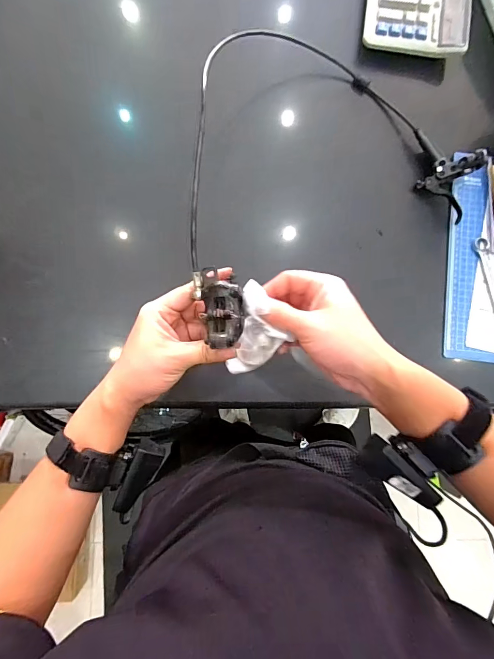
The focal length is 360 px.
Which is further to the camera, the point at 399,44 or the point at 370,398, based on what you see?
the point at 399,44

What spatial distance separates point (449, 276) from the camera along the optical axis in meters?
0.552

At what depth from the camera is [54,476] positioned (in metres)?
0.305

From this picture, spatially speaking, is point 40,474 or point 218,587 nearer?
point 218,587

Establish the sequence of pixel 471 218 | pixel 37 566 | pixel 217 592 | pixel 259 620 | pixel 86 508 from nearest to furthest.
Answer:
pixel 259 620
pixel 217 592
pixel 37 566
pixel 86 508
pixel 471 218

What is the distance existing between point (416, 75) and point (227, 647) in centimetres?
77.8

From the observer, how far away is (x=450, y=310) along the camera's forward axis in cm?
54.6

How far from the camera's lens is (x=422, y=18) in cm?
56.2

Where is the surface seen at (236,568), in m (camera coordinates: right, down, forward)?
(-0.008, 0.166, 0.247)

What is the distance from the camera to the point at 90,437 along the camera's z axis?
0.317 m

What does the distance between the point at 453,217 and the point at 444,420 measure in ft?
1.274

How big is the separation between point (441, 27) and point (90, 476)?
771 millimetres

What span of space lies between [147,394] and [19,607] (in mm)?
193

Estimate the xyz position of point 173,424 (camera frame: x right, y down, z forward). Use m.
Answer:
(-0.279, 0.360, 1.331)

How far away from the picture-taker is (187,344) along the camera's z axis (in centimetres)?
33.5

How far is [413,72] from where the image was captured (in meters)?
0.610

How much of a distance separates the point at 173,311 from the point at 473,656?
1.021ft

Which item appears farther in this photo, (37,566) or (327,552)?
(37,566)

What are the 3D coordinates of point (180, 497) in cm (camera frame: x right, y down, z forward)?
(-7.7, 19.1, 40.0)

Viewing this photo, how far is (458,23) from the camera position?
1.847 feet

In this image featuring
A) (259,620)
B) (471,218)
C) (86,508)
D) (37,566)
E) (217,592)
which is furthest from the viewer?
(471,218)

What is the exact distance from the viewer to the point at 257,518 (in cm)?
29.2

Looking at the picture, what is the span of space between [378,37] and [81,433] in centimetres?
68.9
